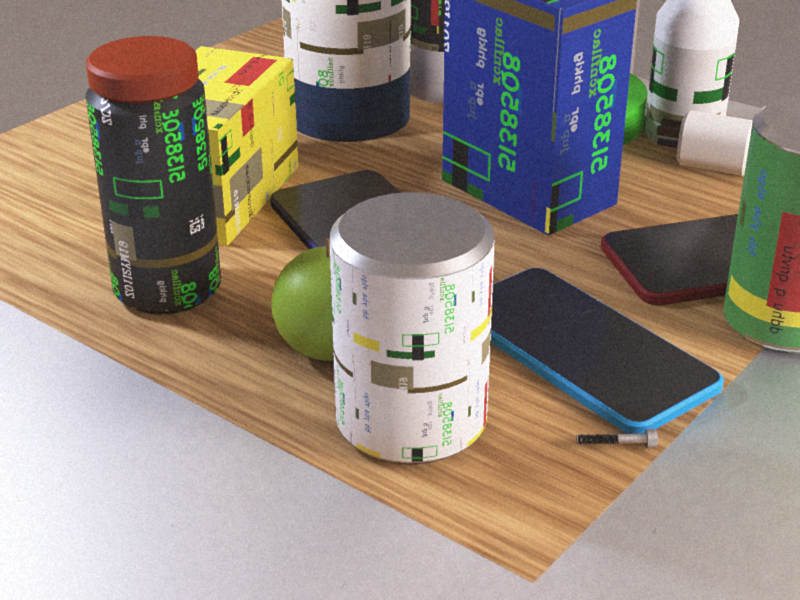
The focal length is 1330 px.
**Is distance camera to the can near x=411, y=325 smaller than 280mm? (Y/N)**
N

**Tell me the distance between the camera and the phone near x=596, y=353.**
689mm

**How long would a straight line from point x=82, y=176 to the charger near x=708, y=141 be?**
411mm

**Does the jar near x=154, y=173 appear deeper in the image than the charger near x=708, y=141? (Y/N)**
N

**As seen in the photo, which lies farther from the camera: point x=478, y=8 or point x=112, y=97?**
point x=478, y=8

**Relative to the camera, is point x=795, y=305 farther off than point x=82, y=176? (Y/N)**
N

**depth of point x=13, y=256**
790mm

